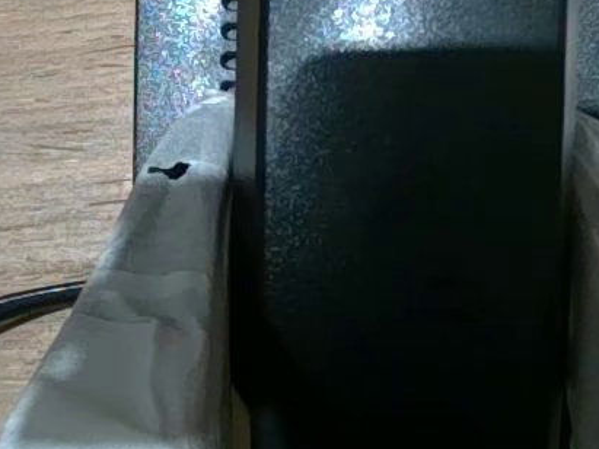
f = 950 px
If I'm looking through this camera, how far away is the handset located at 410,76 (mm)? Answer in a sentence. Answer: As far as I can tell, the handset located at 410,76 is 90 mm from the camera.
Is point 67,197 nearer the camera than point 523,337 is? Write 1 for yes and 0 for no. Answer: 0
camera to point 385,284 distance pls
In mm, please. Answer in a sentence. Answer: In camera coordinates, point 385,284 has a depth of 91 mm.
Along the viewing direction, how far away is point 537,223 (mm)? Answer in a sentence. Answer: The distance between the lens and point 537,223 is 89 mm.
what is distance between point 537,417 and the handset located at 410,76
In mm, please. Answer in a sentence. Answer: A string stretched from point 537,417 to the handset located at 410,76 would measure 34 mm.
